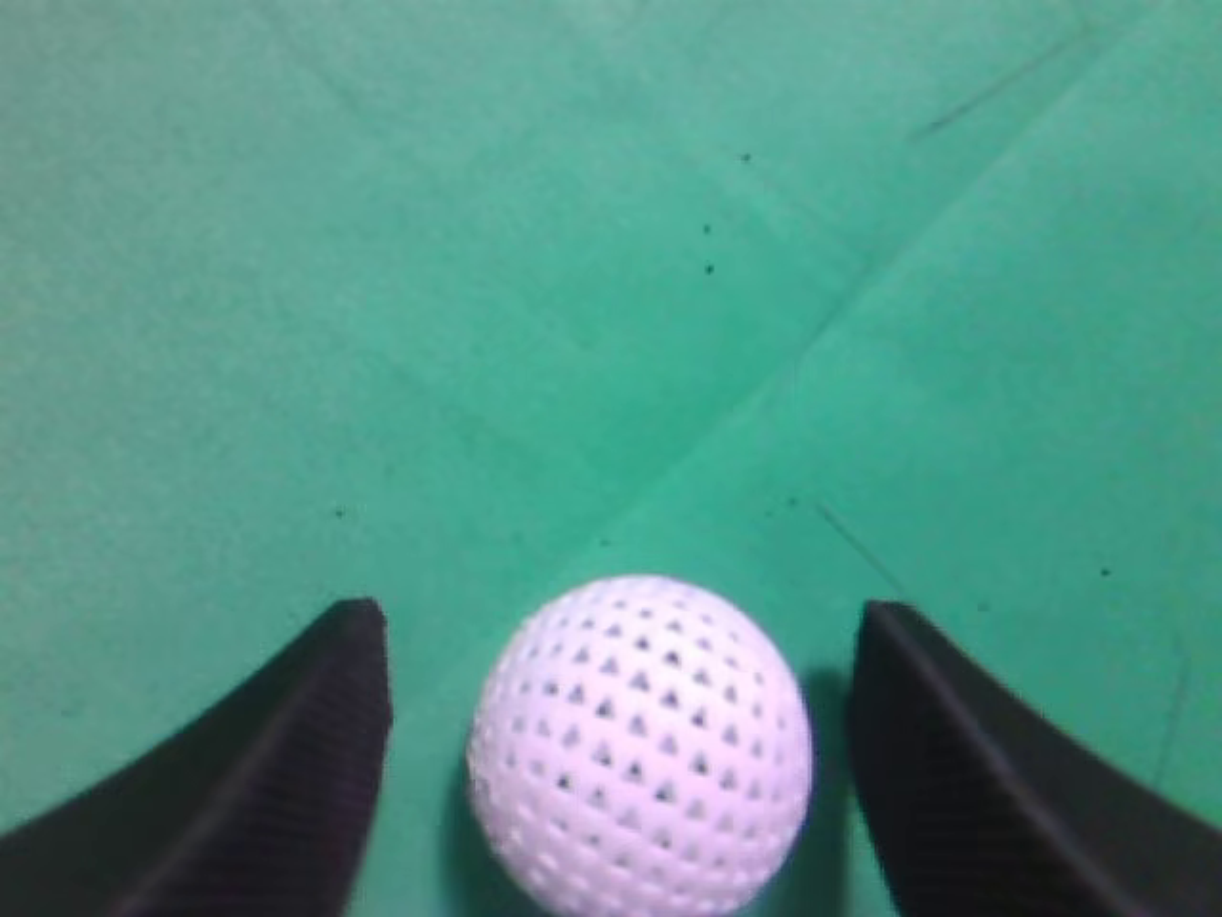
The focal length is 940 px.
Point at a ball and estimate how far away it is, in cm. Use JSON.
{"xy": [642, 740], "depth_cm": 9.2}
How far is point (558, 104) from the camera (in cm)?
13.2
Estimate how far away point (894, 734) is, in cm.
10.3
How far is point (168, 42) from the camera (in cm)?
12.6
